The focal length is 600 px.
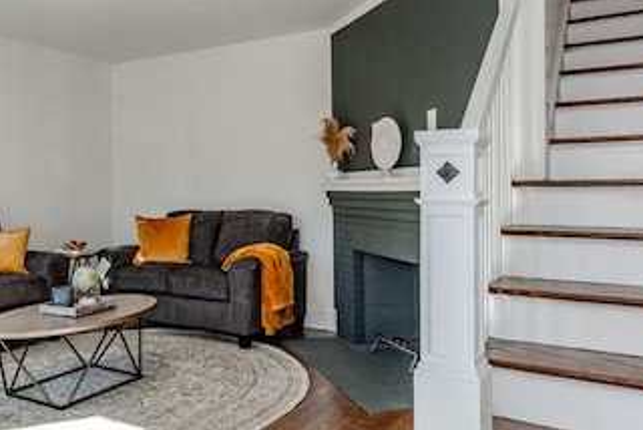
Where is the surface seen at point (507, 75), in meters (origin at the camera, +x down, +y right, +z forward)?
(-0.59, 0.75, 2.64)

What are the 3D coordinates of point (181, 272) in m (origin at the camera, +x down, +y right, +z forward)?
(0.44, -1.10, 4.58)

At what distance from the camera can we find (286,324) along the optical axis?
4645 mm

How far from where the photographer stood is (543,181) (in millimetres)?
2641

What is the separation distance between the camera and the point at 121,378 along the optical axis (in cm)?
345

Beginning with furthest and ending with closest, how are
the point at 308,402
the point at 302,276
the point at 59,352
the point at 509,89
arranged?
the point at 302,276
the point at 59,352
the point at 308,402
the point at 509,89

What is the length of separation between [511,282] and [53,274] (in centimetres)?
328

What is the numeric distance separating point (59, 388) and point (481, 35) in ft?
9.73

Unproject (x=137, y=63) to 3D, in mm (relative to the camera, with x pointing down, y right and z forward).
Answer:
(-1549, -1885, 5860)

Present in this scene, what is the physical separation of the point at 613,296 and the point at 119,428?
83.1 inches

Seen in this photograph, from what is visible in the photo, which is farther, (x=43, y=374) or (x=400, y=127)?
(x=400, y=127)

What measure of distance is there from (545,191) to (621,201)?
0.85 feet

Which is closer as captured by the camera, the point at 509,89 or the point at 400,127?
the point at 509,89

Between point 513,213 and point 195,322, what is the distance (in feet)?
8.63

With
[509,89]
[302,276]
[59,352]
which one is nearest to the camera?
[509,89]

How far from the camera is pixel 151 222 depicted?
5042mm

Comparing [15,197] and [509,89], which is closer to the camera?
[509,89]

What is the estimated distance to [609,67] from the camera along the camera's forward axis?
125 inches

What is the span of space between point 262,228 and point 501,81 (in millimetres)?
2859

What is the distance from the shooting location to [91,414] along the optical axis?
291 centimetres

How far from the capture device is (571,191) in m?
2.59

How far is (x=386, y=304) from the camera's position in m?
4.71

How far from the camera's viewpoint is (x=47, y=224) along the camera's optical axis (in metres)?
5.30
